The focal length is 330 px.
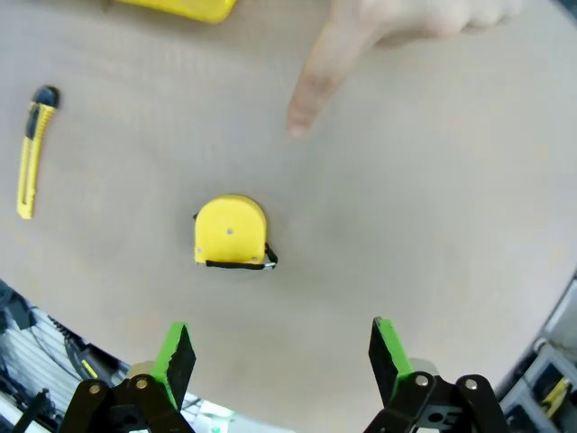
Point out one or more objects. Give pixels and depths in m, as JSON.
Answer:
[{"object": "tape measure", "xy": [231, 231], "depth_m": 0.258}]

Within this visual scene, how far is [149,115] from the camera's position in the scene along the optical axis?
0.258m

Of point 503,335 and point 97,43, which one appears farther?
point 503,335

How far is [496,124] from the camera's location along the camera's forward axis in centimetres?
25.0

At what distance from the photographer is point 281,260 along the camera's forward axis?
286 millimetres

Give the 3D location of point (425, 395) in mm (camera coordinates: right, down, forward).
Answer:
(41, 52, 84)

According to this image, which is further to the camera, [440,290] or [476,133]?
[440,290]

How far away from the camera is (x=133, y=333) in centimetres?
31.3

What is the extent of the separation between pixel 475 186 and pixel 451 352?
0.592ft

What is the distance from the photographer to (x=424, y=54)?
23.9cm

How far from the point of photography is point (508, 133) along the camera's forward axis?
25.2cm

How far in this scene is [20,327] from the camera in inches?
19.01

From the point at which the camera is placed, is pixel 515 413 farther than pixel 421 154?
Yes

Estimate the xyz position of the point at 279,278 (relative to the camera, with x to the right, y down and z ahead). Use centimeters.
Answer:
(-0.8, 4.8, 29.1)

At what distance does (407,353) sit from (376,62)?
0.923 feet

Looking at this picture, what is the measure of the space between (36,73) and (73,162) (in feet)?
0.383

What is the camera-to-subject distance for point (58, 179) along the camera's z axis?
27.3cm

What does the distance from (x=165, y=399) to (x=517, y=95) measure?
0.348 m
